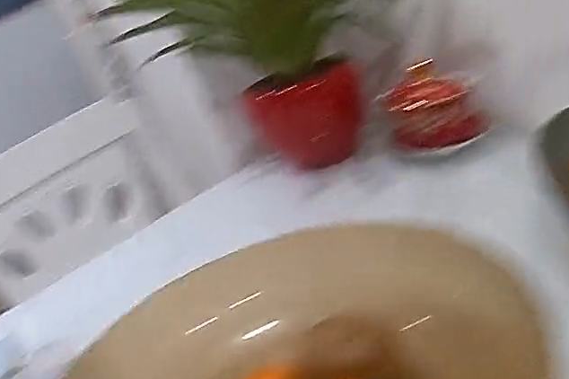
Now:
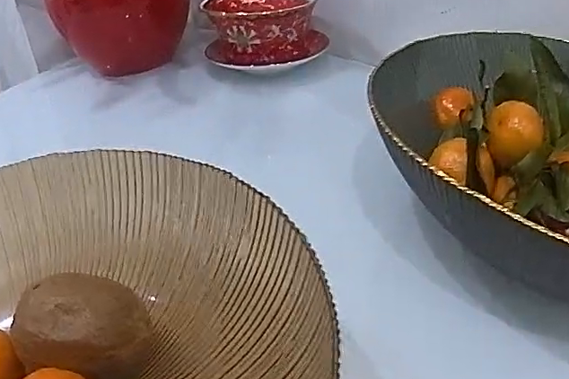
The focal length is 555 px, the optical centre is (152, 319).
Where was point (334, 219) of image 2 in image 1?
[521, 267]
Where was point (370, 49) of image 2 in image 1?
[522, 121]
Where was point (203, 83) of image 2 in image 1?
[392, 168]
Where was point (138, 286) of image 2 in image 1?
[389, 326]
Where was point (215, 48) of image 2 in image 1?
[396, 137]
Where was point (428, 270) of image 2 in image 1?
out of view
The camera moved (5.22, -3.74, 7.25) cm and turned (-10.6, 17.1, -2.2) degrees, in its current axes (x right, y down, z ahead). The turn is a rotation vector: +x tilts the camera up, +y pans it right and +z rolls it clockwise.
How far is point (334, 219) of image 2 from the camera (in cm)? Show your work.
Same point in image 1: (521, 267)
Lens distortion: too large to triangulate
Depth by eye ≈ 31.4 cm
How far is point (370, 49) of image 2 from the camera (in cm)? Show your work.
Same point in image 1: (522, 121)
Lens distortion: too large to triangulate
Depth by eye ≈ 45.8 cm
